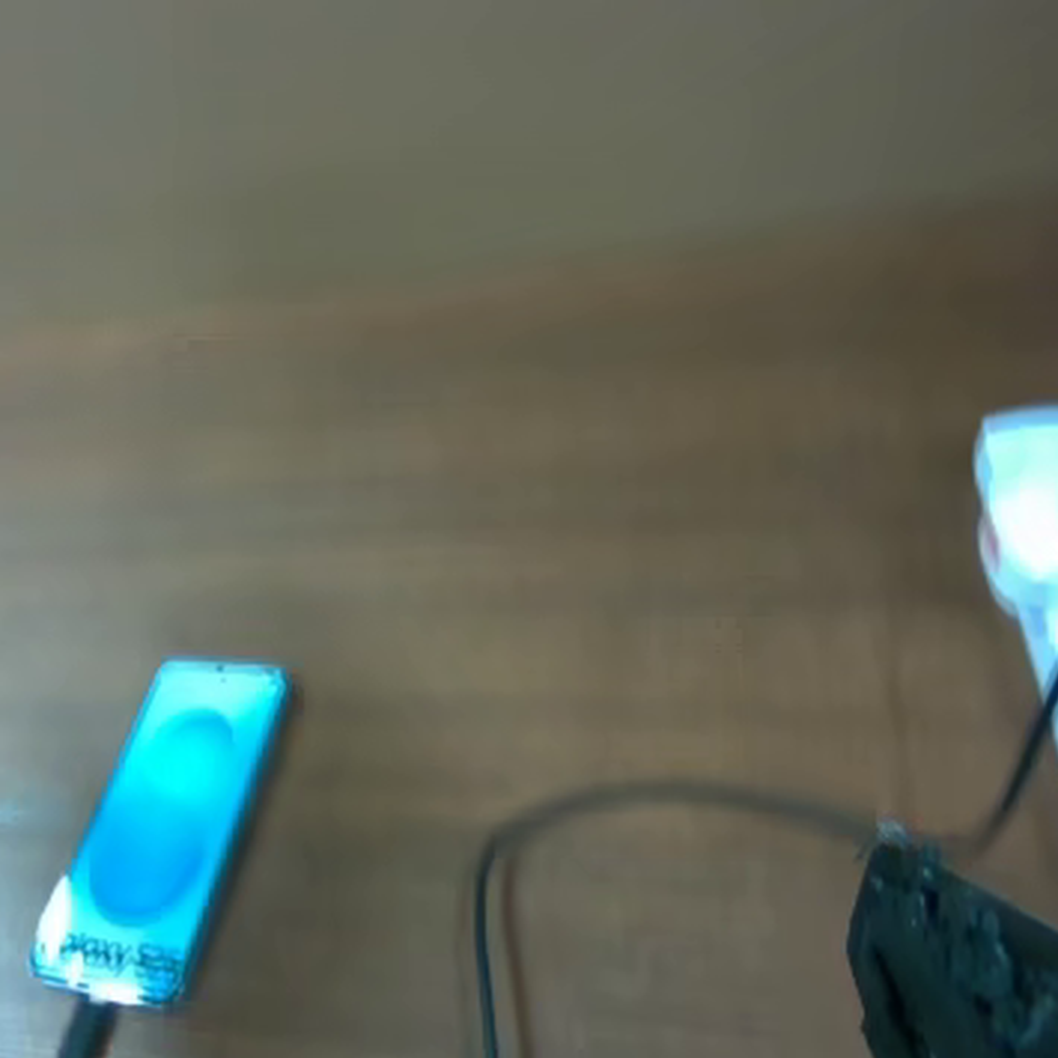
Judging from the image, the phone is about 14.8 cm long.
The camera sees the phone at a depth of 37.8 cm.
